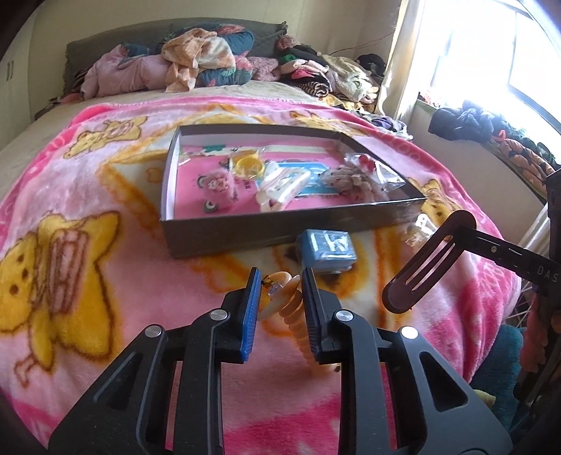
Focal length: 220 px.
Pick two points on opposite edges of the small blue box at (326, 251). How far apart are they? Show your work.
Real span: about 3.4 cm
Edge pixels: (326, 230), (326, 272)
Span in the image = 272 - 230 = 42 px
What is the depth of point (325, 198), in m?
0.255
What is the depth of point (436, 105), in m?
1.356
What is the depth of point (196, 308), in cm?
13.4
